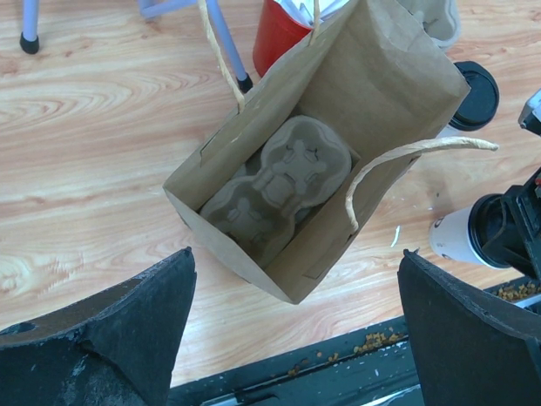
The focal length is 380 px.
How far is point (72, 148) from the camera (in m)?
0.465
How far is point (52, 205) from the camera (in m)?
0.452
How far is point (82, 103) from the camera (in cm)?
47.5
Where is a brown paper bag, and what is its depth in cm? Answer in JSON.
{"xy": [366, 76], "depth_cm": 35.4}
